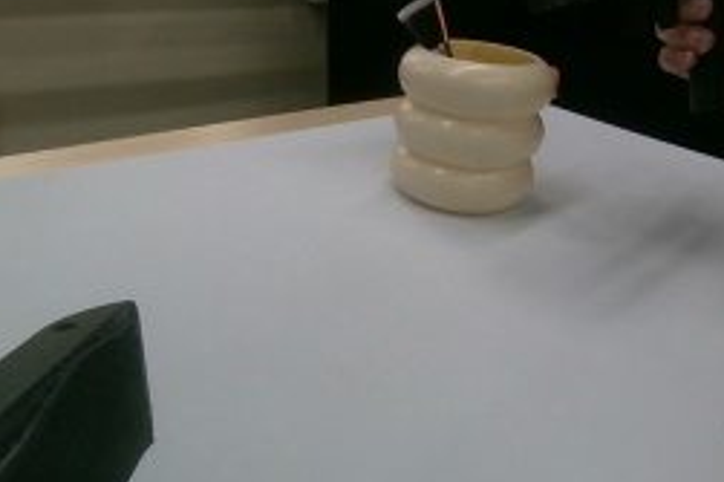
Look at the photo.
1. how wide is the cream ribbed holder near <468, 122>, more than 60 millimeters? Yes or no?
yes
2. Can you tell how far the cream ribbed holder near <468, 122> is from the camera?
Close to 0.393 meters.
